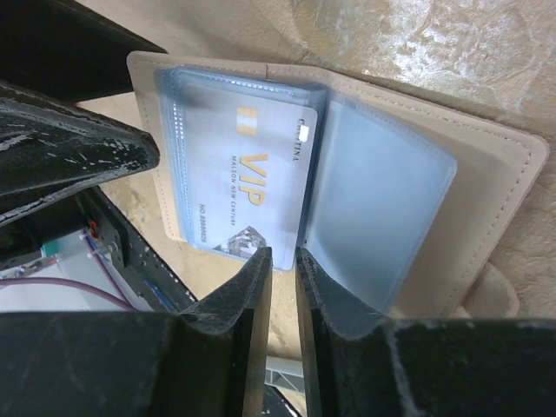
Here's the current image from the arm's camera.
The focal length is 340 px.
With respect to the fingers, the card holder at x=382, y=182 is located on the right.
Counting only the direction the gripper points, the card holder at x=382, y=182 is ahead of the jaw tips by 0.006 m.
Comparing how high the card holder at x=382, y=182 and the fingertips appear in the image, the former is higher.
